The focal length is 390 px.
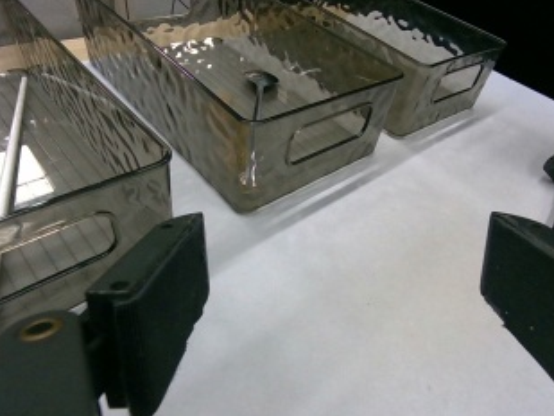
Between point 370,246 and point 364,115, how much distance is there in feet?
0.344

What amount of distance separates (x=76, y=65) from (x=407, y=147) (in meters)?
0.272

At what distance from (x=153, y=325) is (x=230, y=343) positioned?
0.145 m

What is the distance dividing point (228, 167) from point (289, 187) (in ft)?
0.170

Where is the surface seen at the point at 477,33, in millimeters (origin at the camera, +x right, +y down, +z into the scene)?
(221, -193, 406)

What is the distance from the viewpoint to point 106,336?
6.8 centimetres

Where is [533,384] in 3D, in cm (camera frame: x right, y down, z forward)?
(14.5, 10.0, 20.5)

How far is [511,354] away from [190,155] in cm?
25.2

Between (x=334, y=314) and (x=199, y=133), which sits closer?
(x=334, y=314)

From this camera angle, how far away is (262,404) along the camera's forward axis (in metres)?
0.188

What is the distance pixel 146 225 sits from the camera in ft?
0.686

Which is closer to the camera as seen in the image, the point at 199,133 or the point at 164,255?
the point at 164,255

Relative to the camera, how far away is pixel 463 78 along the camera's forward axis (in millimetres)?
372

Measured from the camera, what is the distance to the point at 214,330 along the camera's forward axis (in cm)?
21.3

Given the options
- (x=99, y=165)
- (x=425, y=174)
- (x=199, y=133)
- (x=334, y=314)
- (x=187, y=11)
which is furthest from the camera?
(x=187, y=11)

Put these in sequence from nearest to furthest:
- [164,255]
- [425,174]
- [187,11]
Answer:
[164,255], [425,174], [187,11]

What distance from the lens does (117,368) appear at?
6.9 cm

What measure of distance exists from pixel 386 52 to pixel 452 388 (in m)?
0.270

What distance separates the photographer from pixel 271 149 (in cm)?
24.4

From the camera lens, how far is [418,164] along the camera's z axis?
34.4 cm

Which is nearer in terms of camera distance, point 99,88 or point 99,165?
point 99,88

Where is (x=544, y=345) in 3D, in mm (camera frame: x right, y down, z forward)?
(55, 28, 75)

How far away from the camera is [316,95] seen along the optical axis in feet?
1.242
